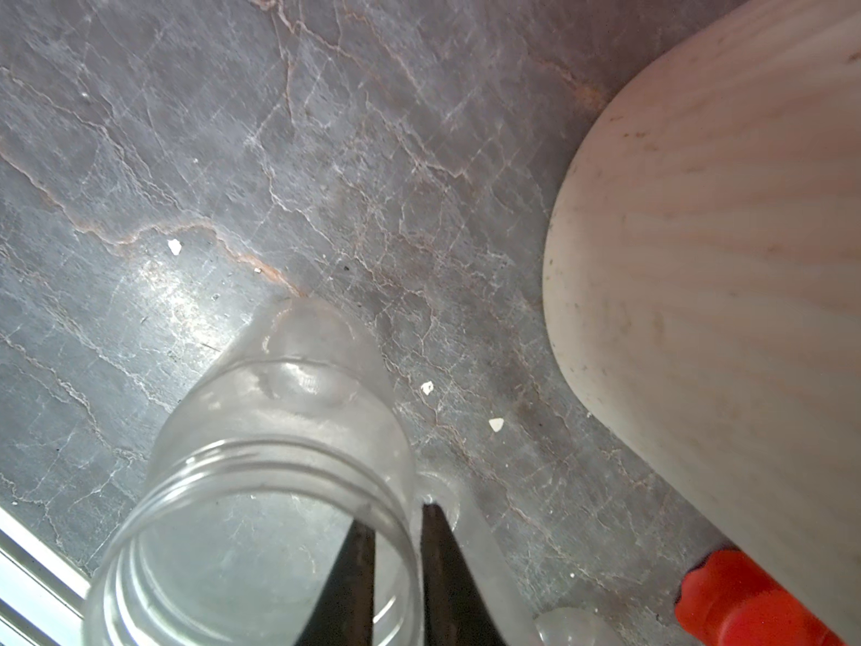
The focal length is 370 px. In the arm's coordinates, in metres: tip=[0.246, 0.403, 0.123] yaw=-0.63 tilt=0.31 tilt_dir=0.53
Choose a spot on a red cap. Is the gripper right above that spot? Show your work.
Red cap: at (734, 610)
Going straight down, the gripper lands at: (371, 384)
Gap right in the picture ≈ 0.235 m
Gap up in the picture ≈ -0.146 m
Picture right, in the arm's axes = (cos(yaw), sin(yaw)) = (cos(-0.63), sin(-0.63)) = (0.808, -0.589)
Picture up, in the arm's axes = (-sin(yaw), cos(yaw)) = (0.589, 0.808)
Move = gap right × picture right + gap up × picture up = 0.235 × (0.808, -0.589) + (-0.146) × (0.589, 0.808) = (0.104, -0.256) m
New position = tip + move = (0.246, 0.403) + (0.104, -0.256) = (0.350, 0.147) m
Distance to move = √(0.104² + (-0.256)²) = 0.276 m
Lined up (within 0.02 m)? 0.276 ≥ 0.02, so no
